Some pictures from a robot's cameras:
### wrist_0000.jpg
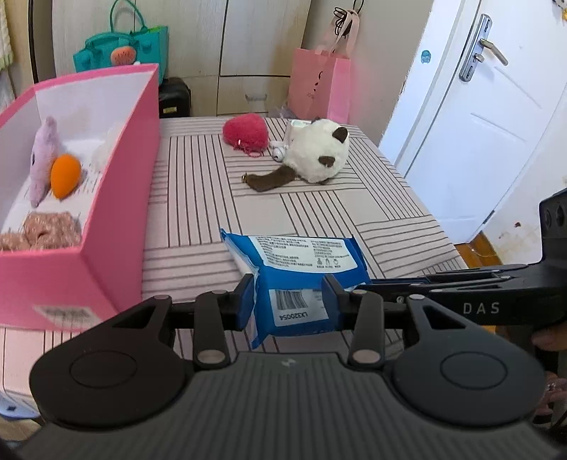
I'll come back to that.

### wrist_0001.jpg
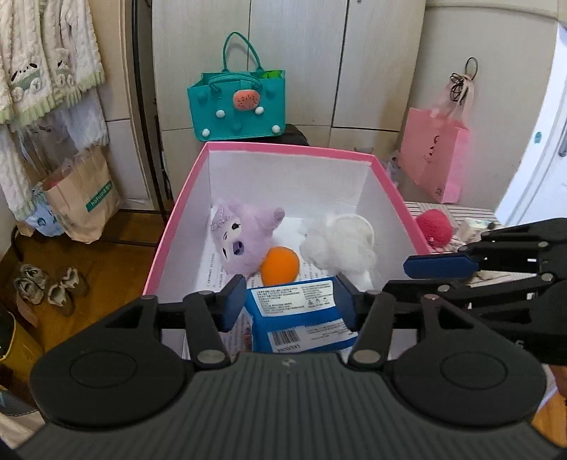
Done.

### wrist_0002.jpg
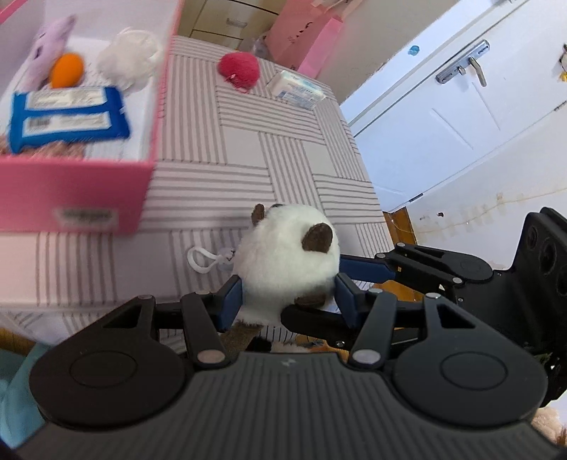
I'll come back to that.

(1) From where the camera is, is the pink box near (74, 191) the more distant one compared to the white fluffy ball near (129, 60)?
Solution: No.
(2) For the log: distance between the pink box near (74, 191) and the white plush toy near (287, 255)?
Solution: 13.1 cm.
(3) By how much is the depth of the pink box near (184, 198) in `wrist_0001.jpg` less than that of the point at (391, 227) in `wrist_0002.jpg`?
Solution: 138.5 cm.
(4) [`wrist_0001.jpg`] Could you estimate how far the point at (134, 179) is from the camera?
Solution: 115.7 cm.
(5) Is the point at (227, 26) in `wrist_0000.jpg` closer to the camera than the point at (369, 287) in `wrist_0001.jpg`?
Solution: No.
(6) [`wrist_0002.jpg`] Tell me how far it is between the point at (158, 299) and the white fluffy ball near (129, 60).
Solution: 24.6 cm.
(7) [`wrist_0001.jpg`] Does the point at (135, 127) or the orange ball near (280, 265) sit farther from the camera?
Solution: The point at (135, 127).
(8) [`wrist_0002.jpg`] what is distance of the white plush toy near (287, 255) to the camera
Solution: 14.0 cm.
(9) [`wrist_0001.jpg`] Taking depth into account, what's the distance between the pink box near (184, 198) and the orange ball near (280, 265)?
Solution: 11.4 cm.
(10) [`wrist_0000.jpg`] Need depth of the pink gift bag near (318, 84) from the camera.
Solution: 79.1 cm.
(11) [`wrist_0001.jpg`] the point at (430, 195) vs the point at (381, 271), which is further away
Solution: The point at (430, 195).
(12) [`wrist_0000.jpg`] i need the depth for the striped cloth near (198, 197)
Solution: 27.4 cm.
